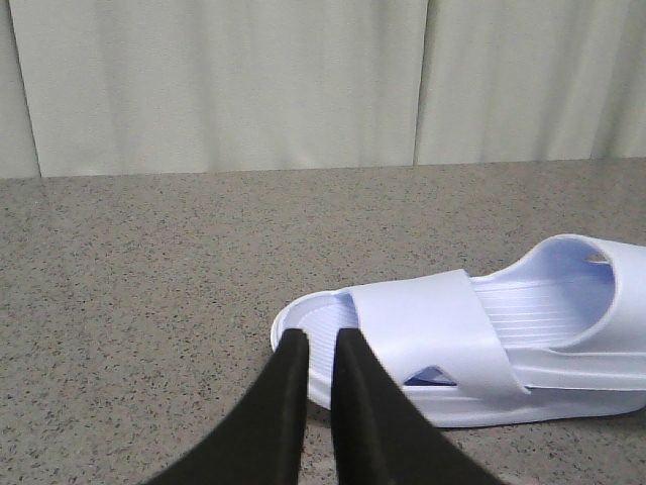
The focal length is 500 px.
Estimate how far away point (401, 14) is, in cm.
54.8
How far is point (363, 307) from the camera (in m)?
0.300
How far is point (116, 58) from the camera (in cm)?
50.8
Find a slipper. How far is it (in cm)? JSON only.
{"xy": [523, 369], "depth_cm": 26.8}
